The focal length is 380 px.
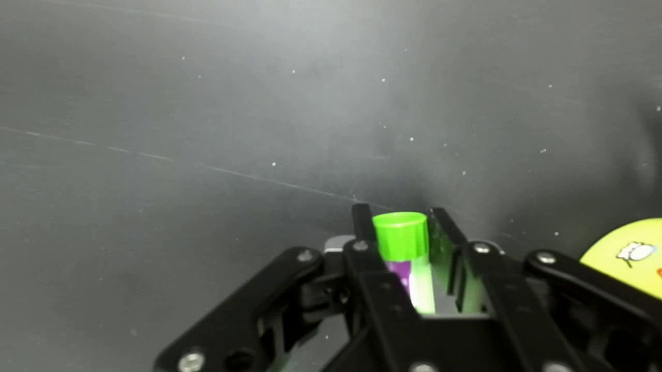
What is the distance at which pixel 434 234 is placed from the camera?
0.519 ft

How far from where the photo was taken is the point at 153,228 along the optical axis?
18.4 cm

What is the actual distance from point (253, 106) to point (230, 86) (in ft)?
0.046

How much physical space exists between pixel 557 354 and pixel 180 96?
17.2 centimetres

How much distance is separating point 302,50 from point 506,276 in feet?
0.421

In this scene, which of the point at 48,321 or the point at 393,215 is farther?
the point at 48,321

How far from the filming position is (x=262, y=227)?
0.183m

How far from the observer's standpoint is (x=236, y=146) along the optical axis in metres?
0.179

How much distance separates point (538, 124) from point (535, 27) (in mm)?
44

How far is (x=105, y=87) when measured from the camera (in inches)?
7.00

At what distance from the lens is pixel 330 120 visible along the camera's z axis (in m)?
0.177

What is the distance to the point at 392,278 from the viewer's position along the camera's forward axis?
0.101 m

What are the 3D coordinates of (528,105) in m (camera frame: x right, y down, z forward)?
(0.090, -0.038, 0.175)

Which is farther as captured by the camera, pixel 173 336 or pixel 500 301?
pixel 173 336

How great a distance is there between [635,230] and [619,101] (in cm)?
5.9

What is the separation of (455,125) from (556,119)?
0.153ft

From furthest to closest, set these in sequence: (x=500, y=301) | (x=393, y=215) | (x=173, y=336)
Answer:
(x=173, y=336)
(x=393, y=215)
(x=500, y=301)

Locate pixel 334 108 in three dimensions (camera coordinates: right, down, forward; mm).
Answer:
(1, -37, 177)

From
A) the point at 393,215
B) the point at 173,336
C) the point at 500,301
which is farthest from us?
the point at 173,336

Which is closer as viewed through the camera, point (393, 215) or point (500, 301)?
point (500, 301)

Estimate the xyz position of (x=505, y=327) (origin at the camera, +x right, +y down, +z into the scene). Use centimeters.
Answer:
(3.8, 3.1, 8.5)

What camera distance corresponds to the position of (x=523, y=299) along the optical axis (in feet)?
0.306

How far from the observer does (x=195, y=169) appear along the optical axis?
181 millimetres
